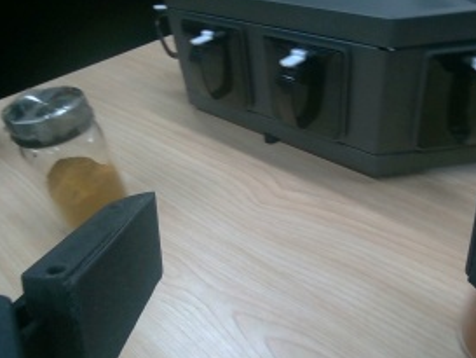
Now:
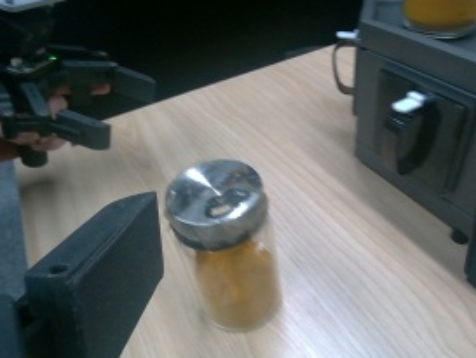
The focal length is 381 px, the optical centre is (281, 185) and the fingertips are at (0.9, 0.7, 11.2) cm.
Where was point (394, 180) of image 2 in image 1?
[219, 113]
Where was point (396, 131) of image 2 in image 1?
[198, 61]
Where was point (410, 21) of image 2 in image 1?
out of view
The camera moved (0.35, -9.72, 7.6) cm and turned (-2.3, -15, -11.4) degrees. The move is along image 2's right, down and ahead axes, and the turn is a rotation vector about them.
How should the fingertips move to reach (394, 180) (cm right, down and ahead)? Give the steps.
In image 1: (219, 113)
Lens distortion: small
Corrected for the turn = (219, 113) rotated by (2.3, 15, 11.4) degrees = (336, 96)
Disparity in y = 96 - 180 = -84 px
Pixels from centre = 96 - 185 = -89 px
Depth = (focal length * move down - pixels from centre * move ahead) / disparity = (381 * (-9.72) - (-89) * 7.6) / (-84) = (-3703.32 - (-676.4)) / (-84) = -3026.92 / (-84) = 36.0 cm
Right of the camera = (x - centre x) * depth / focal length = (394 - 281) * 36.0 / 381 = 10.7 cm
Down from the camera = (y - centre y) * depth / focal length = (180 - 185) * 36.0 / 381 = -0.5 cm
Offset = (right, down, depth) - fingertips = (10.7, -0.5, 36.0) - (0.9, 0.7, 11.2) = (9.8, -1.2, 24.8) cm
Would closing now pinch that exact spot? no
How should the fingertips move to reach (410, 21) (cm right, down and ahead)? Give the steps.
In image 1: out of view, so can't triangulate
Estimated depth: about 29.7 cm
Right of the camera = (x - centre x) * depth / focal length = (410 - 281) * 29.7 / 381 = 10.1 cm
Down from the camera = (y - centre y) * depth / focal length = (21 - 185) * 29.7 / 381 = -12.8 cm
Offset = (right, down, depth) - fingertips = (10.1, -12.8, 29.7) - (0.9, 0.7, 11.2) = (9.2, -13.5, 18.5) cm
Would closing now pinch that exact spot? no
